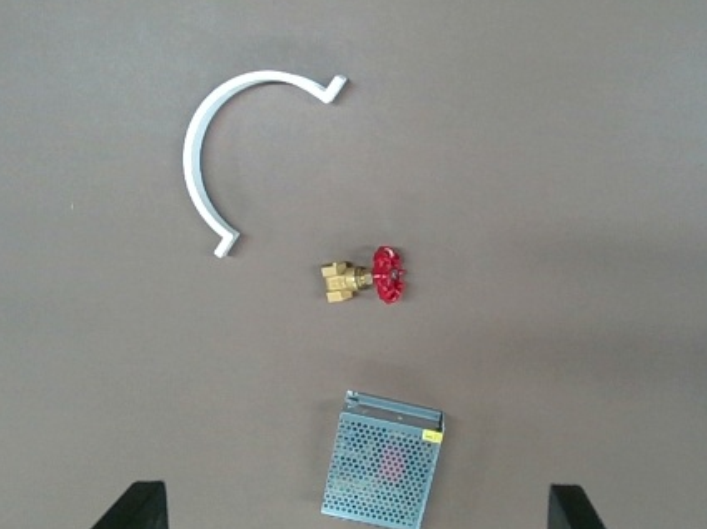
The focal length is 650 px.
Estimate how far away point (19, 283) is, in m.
0.63
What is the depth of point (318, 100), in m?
0.58
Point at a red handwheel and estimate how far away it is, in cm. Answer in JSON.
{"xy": [386, 270], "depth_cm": 57.5}
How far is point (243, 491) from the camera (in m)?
0.67
